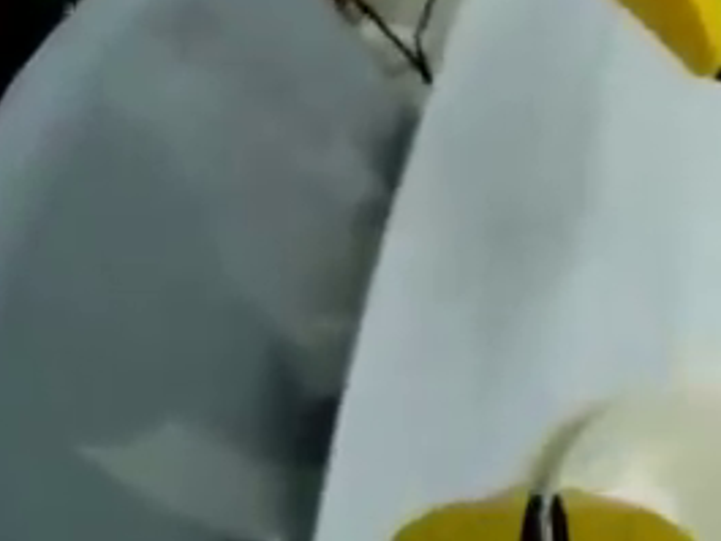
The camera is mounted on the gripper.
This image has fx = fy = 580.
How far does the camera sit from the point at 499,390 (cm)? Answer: 26.3cm
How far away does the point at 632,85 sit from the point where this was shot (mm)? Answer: 318mm
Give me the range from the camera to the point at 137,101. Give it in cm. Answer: 22.4cm
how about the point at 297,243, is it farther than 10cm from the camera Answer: yep
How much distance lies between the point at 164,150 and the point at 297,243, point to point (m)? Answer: 0.092m
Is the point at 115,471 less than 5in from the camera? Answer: nope
